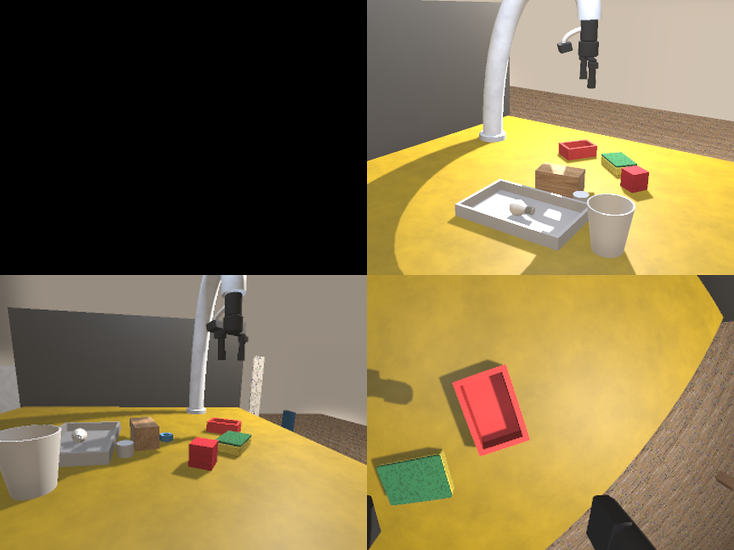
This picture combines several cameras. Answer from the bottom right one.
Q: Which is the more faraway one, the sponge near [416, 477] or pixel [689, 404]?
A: pixel [689, 404]
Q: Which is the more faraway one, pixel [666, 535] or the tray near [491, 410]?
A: pixel [666, 535]
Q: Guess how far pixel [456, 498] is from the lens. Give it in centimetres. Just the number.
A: 31.3
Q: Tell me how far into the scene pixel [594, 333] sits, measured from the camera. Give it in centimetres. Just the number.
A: 32.3
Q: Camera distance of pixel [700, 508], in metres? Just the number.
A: 1.762
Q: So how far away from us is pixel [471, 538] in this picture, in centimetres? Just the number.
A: 33.2
